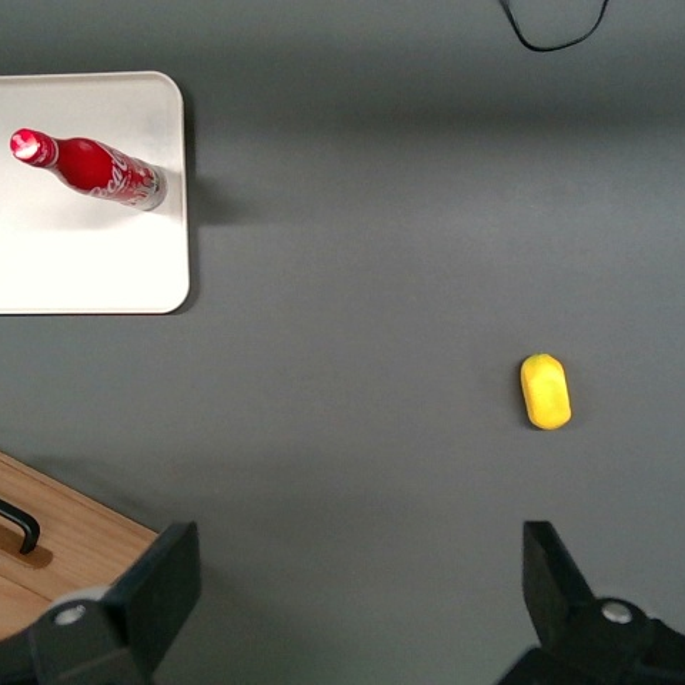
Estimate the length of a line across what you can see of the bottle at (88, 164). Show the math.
Actual size ≈ 4.9 cm
Edge pixels: (77, 191), (98, 142)
Apparent size = √((98 − 77)² + (191 − 142)²) = 53 px
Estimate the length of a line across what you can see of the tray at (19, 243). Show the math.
Actual size ≈ 26.9 cm
Edge pixels: (57, 76), (57, 313)
Apparent size = 313 − 76 = 237 px
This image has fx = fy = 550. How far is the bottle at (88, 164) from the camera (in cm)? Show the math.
Distance from the camera = focal length × actual size / apparent size = 550 × 4.9 / 53 = 50.8 cm
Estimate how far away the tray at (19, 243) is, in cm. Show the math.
Distance from the camera = focal length × actual size / apparent size = 550 × 26.9 / 237 = 62.4 cm
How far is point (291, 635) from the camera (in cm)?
67.0
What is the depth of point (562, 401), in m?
0.572
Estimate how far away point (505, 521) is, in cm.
63.8
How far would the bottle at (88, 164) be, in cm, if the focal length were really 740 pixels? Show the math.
Distance from the camera = focal length × actual size / apparent size = 740 × 4.9 / 53 = 68.4 cm
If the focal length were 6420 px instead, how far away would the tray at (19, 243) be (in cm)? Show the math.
Distance from the camera = focal length × actual size / apparent size = 6420 × 26.9 / 237 = 728.7 cm
